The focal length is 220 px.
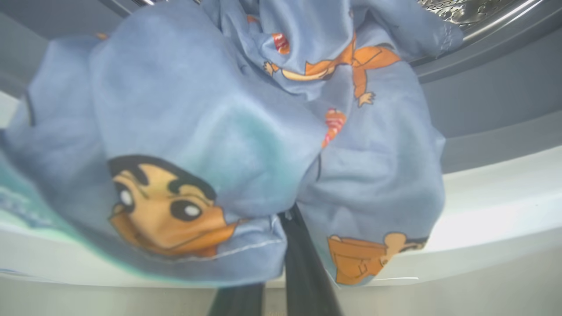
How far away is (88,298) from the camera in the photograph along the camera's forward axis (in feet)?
0.913

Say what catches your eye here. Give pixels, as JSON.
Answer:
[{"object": "steel drum", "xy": [473, 11]}, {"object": "clothes", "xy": [220, 131]}]
